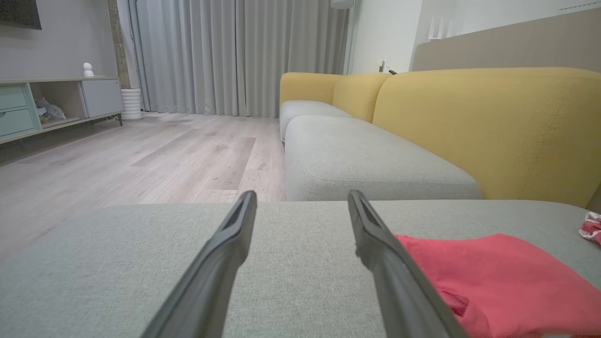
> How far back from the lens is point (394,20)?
193.9 cm
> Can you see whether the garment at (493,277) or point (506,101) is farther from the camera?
point (506,101)
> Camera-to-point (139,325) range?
18.4 cm
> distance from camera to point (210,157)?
170.5 cm
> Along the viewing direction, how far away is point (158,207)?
38.9 cm
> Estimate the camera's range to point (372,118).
165.9 cm
